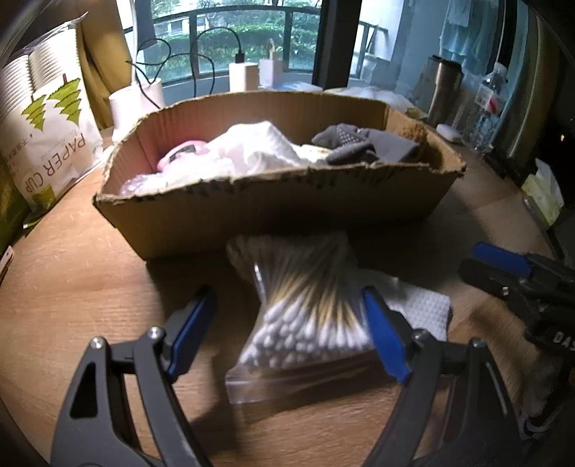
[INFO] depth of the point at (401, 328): 7.4 cm
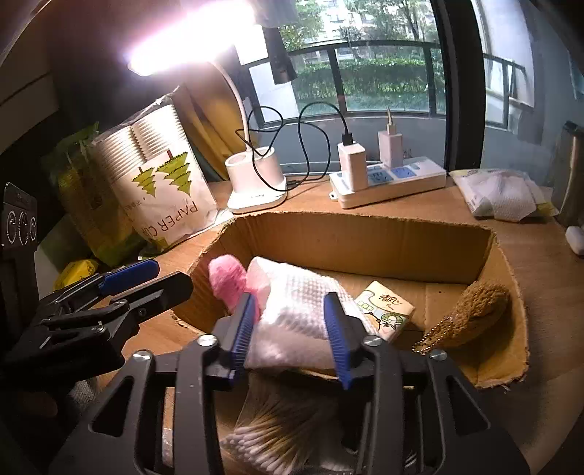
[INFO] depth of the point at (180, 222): 32.3 cm
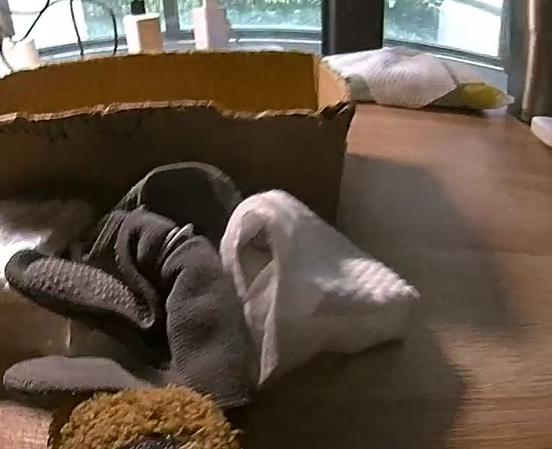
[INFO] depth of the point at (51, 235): 18.5 cm
